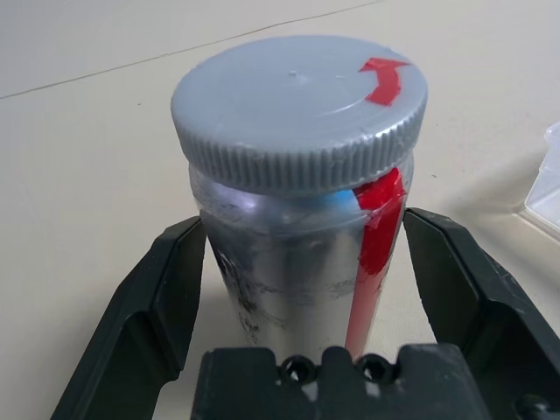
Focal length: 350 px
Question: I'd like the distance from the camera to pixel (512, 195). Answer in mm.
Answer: Around 198 mm

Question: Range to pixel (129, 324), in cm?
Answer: Around 7.2 cm

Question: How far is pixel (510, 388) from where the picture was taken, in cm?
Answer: Around 7.3 cm

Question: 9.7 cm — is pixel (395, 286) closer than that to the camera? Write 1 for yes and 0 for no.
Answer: 0

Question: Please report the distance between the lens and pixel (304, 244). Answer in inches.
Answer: Around 2.9 in

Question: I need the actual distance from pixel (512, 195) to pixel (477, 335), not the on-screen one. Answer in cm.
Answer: Around 15.1 cm

